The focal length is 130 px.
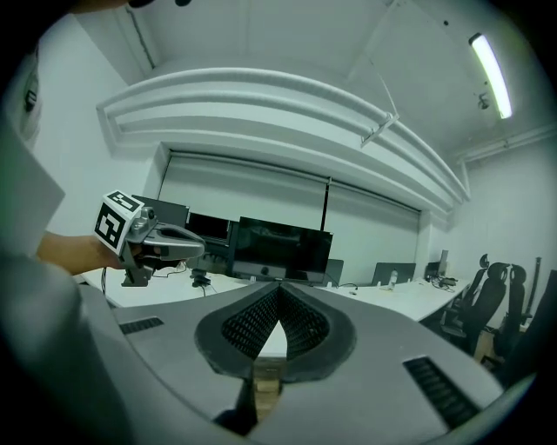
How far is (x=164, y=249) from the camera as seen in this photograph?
170 millimetres

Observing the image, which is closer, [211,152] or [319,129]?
[319,129]

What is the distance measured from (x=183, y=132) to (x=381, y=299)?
2341mm

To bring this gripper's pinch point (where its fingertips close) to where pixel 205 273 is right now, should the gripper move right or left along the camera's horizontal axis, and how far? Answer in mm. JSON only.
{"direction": "left", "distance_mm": 497}

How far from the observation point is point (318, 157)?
1.134 metres

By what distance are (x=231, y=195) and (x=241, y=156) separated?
408 mm

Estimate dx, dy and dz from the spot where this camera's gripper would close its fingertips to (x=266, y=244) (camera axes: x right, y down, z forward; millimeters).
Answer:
(-73, 105, 721)

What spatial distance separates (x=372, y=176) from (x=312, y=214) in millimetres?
791

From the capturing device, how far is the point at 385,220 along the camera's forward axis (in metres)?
1.443

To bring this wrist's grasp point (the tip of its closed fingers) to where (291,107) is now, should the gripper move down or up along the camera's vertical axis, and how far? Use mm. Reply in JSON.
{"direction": "up", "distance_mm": 856}

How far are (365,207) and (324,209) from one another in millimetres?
554

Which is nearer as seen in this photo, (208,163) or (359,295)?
(359,295)

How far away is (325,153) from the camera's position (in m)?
1.196

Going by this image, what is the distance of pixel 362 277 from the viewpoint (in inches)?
53.11

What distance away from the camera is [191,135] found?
1007 mm

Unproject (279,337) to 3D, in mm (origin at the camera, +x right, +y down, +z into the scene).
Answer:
(2, 421, 377)

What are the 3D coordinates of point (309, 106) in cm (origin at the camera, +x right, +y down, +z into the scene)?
(21.4, -80.8, 75.4)

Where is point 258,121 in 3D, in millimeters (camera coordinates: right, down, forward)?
(-173, -842, 963)

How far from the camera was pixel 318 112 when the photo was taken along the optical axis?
772mm

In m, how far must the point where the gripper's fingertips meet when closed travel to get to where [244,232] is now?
0.741

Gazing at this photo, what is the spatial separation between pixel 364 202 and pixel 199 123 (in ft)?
6.426

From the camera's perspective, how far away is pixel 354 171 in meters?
1.175

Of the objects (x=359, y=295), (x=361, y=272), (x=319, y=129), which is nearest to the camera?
(x=359, y=295)

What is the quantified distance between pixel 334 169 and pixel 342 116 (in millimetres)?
480

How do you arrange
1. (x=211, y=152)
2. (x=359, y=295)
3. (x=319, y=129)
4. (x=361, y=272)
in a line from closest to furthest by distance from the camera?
(x=359, y=295), (x=319, y=129), (x=211, y=152), (x=361, y=272)

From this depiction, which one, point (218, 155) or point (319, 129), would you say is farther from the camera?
point (218, 155)

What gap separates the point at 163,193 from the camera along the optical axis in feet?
3.808
